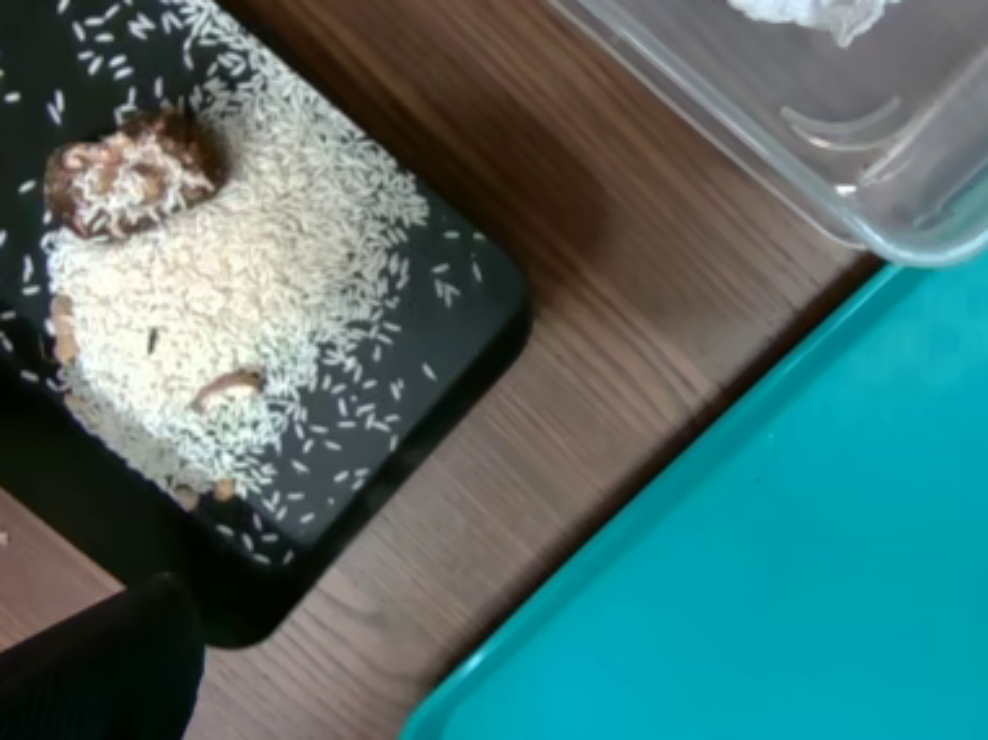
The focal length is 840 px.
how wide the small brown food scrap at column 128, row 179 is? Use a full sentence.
Edge to edge, the small brown food scrap at column 128, row 179 spans 3.2 centimeters.
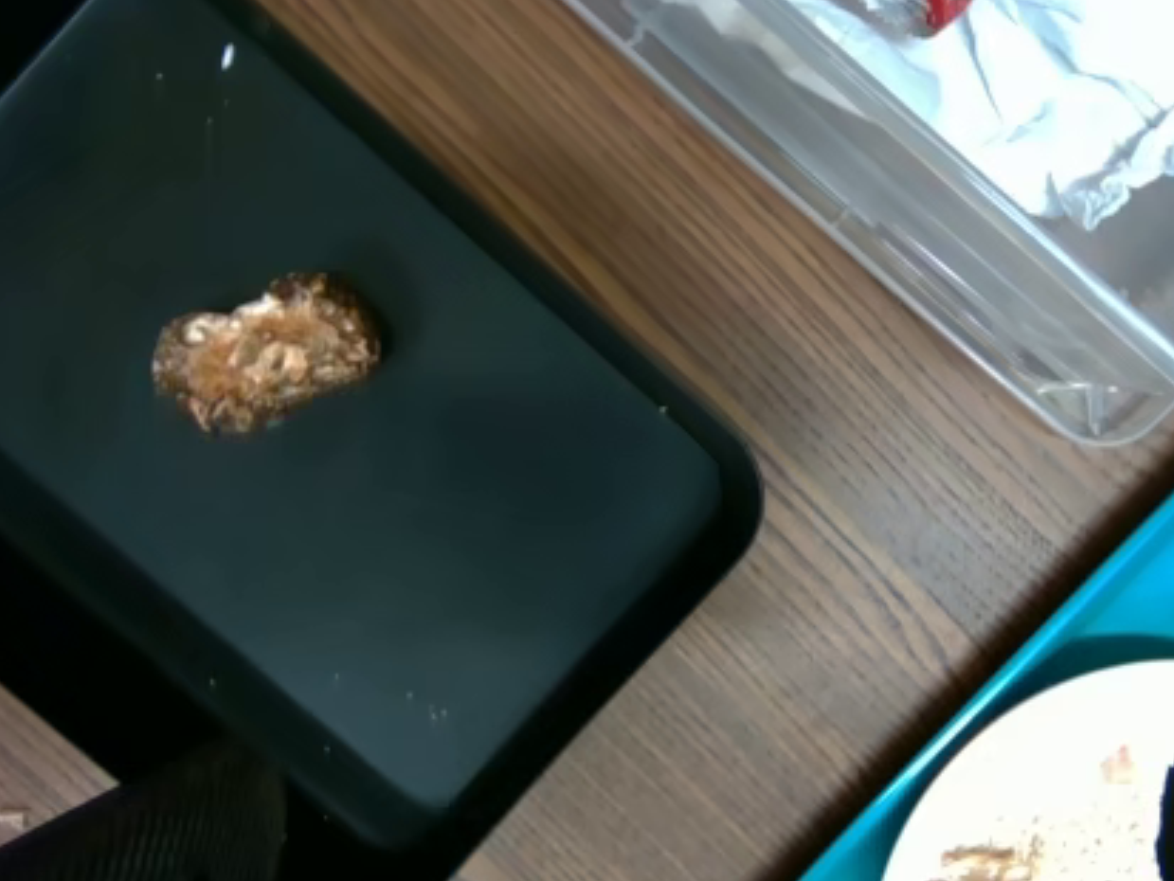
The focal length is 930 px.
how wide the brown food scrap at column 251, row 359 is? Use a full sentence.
Edge to edge, the brown food scrap at column 251, row 359 spans 3.3 centimeters.
